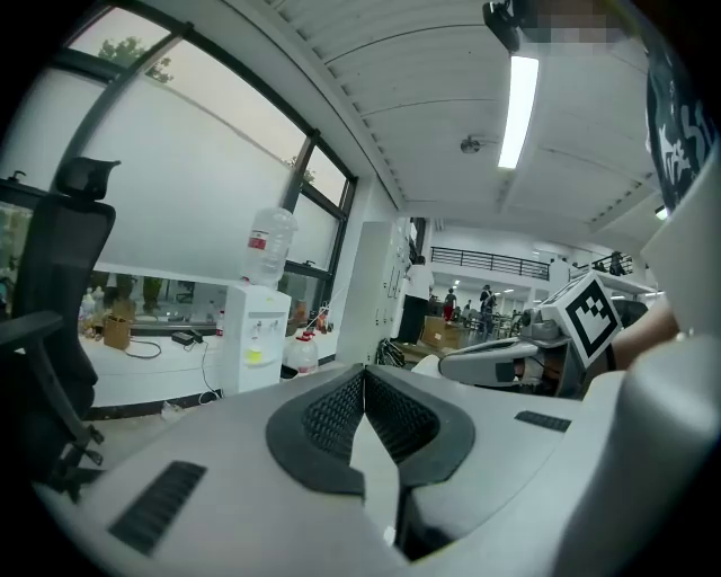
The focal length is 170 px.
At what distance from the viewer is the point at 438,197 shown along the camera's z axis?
2860 mm

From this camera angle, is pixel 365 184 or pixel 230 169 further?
pixel 365 184

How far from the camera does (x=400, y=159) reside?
2167mm

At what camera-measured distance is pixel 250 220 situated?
4.189 feet

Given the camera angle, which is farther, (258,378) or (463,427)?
(258,378)

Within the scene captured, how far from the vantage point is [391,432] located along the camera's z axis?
72mm

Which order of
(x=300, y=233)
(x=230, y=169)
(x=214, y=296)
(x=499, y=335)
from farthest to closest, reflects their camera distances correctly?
(x=499, y=335)
(x=300, y=233)
(x=214, y=296)
(x=230, y=169)

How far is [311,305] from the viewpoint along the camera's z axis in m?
2.290

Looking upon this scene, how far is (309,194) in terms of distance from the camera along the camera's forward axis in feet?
5.515

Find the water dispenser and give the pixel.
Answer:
(257, 339)

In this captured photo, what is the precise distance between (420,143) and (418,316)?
2.639m

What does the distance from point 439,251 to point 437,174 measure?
6.164 m

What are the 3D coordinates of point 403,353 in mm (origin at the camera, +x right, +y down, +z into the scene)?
(672, 1038, 2545)

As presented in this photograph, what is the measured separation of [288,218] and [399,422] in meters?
1.087

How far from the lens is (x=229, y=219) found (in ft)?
3.648

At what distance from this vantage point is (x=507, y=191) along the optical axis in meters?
1.893

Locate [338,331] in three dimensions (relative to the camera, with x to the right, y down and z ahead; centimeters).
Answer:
(-29.5, 57.5, 215.6)

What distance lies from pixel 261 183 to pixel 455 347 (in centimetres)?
370.2
